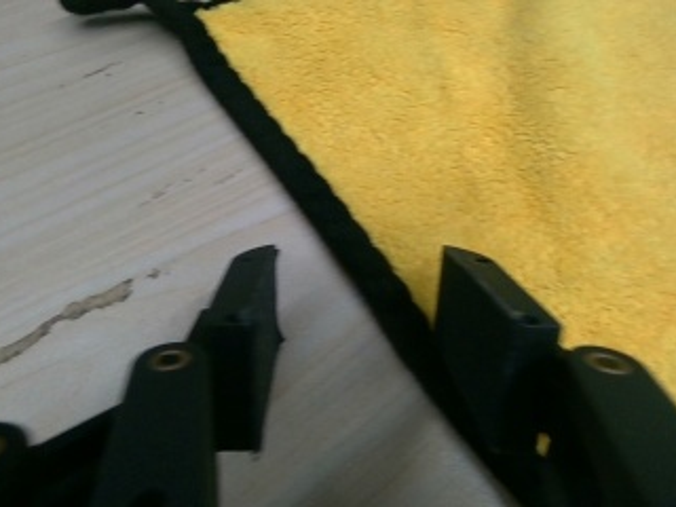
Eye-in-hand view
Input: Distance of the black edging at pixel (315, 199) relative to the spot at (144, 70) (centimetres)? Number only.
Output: 8.0
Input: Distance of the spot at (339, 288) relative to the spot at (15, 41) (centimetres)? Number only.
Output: 14.9
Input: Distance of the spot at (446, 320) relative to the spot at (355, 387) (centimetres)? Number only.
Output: 2.9
